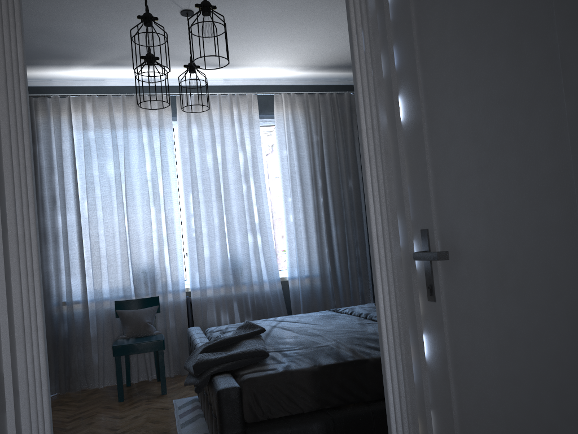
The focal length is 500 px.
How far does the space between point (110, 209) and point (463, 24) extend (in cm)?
417

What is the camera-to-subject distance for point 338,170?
5403 mm

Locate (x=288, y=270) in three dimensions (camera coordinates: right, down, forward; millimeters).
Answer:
(-3, 481, 5248)

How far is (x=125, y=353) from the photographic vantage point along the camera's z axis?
13.7ft

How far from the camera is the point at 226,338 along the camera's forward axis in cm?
283

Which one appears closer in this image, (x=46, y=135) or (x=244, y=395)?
(x=244, y=395)

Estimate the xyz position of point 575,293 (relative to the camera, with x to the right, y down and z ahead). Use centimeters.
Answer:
(55, 13, 96)

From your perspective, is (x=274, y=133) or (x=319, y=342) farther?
(x=274, y=133)

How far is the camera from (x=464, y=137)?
1250mm

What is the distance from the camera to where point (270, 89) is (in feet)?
18.2

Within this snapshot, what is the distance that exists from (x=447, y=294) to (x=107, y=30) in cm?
365

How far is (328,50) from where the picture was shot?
4.84 m

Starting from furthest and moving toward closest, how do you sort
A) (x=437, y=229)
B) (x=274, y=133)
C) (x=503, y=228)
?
1. (x=274, y=133)
2. (x=437, y=229)
3. (x=503, y=228)

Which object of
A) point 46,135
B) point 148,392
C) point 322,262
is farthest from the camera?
point 322,262

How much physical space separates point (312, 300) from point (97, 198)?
239 cm

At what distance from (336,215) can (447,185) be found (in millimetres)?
4073

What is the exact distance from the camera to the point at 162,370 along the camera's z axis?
14.0 ft

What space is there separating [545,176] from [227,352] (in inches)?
80.7

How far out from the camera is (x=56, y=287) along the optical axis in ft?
15.2

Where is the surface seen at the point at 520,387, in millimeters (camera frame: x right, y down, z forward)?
(522, 367, 1127)

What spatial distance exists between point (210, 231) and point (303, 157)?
1.26 meters

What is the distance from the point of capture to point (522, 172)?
107 cm

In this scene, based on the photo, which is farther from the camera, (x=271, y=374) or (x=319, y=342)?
(x=319, y=342)
